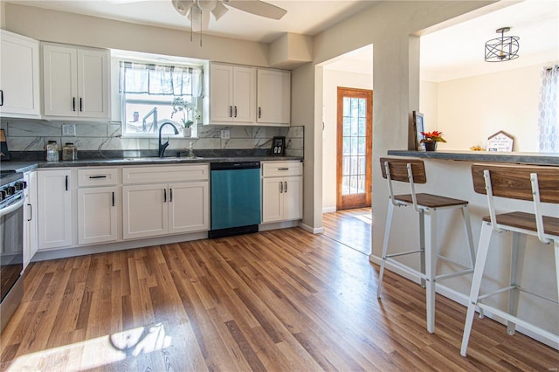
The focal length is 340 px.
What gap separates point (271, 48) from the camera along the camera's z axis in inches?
173

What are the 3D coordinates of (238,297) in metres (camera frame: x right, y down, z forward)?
(-0.30, 0.82, 2.52)

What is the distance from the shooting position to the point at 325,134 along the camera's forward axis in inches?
219

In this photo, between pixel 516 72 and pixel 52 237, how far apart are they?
6.75 meters

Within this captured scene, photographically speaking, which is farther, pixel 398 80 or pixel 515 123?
pixel 515 123

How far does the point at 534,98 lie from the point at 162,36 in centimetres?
543

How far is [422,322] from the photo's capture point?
216cm

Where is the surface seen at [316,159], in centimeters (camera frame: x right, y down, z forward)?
(47, -33, 430)

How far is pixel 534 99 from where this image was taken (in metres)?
5.25

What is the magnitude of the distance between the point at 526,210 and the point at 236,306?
1.92 meters

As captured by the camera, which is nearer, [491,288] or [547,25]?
[491,288]

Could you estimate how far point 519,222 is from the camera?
5.44 feet

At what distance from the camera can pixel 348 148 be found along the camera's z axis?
588cm

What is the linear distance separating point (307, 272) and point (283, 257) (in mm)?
463

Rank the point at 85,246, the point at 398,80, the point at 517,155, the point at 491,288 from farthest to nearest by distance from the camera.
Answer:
the point at 85,246, the point at 398,80, the point at 491,288, the point at 517,155

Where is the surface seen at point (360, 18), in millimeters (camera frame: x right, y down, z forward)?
(788, -1632, 3346)

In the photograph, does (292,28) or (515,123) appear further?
(515,123)

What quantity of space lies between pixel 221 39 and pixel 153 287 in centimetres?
300

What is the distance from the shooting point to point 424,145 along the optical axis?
2775 mm

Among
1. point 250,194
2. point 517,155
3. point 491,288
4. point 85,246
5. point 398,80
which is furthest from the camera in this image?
point 250,194

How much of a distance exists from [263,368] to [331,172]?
426 cm

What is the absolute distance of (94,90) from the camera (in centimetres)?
357

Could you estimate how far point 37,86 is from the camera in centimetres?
328
